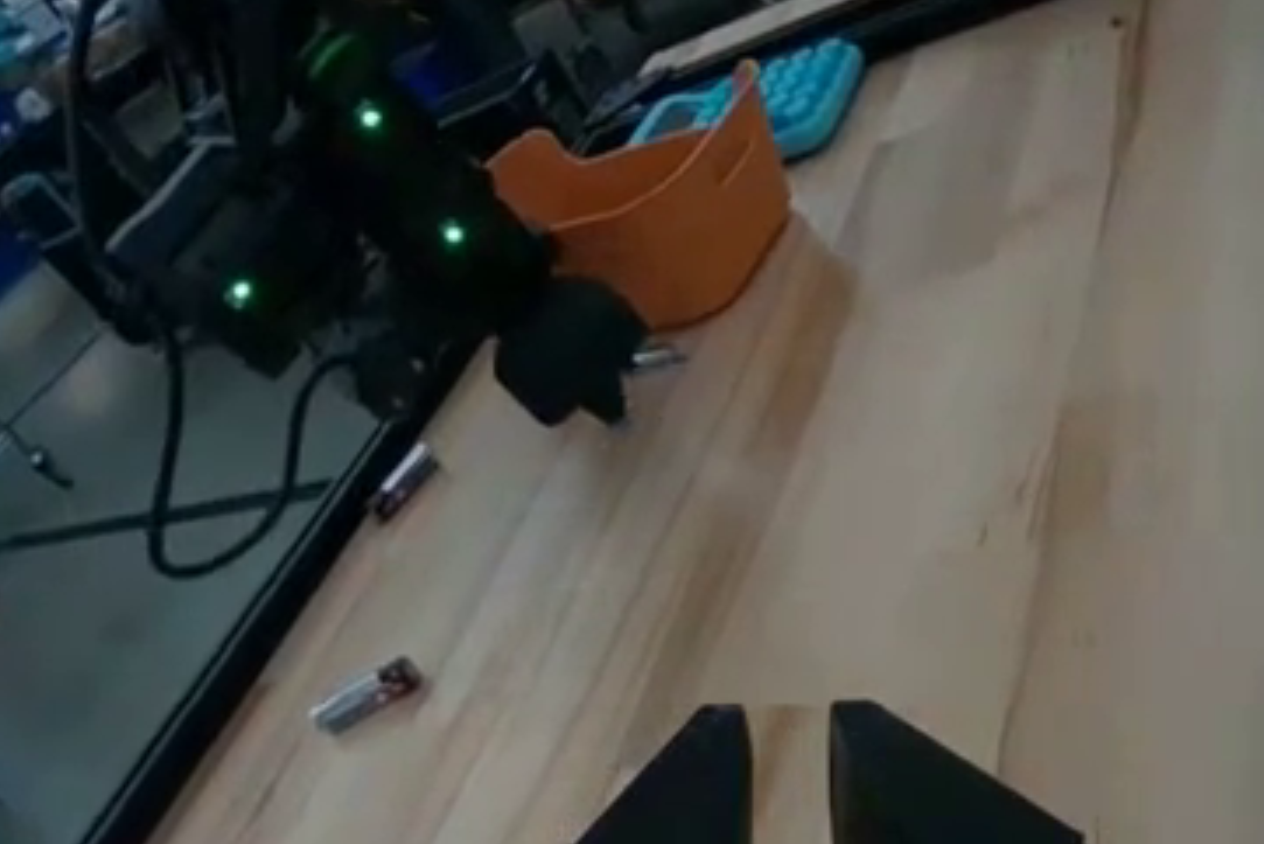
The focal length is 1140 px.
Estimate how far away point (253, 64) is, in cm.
40.0
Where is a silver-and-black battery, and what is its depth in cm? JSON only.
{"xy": [393, 677], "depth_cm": 49.1}
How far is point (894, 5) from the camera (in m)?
0.739
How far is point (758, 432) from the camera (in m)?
0.502
